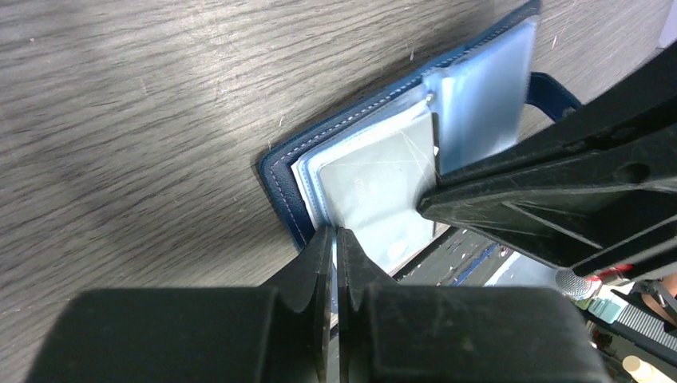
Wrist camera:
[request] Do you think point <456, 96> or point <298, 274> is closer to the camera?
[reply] point <298, 274>
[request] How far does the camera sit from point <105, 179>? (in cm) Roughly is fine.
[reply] 9 cm
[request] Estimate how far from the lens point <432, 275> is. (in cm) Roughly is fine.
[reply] 25 cm
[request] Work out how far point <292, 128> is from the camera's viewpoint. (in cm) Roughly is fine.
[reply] 12 cm
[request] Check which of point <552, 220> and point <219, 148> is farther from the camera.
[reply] point <552, 220>
